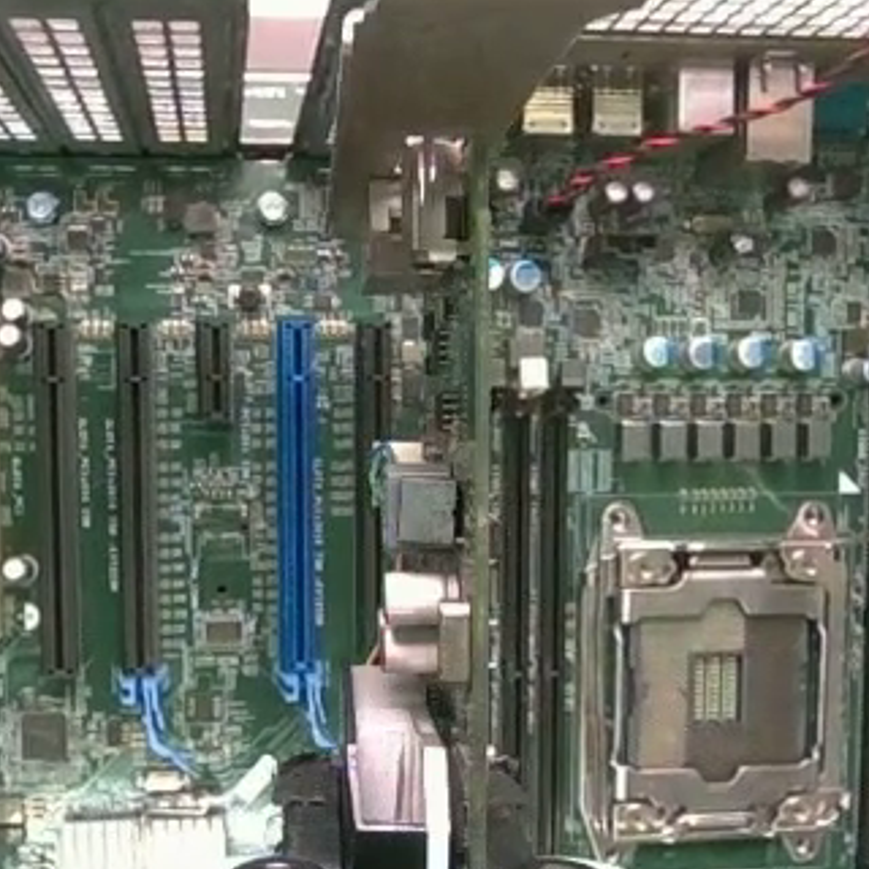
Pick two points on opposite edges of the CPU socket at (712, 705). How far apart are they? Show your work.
Physical size ≈ 8.3 cm
Edge pixels: (712, 539), (712, 837)
Size in pixels = 837 − 539 = 298 px
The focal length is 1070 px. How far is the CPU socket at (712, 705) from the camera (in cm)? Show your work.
Depth = focal length × physical size / size in pixels = 1070 × 8.3 / 298 = 29.8 cm
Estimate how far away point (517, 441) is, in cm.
28.3
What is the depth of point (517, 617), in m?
0.287
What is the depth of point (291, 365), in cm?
27.3
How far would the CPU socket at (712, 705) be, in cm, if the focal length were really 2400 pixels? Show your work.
Depth = focal length × physical size / size in pixels = 2400 × 8.3 / 298 = 66.8 cm
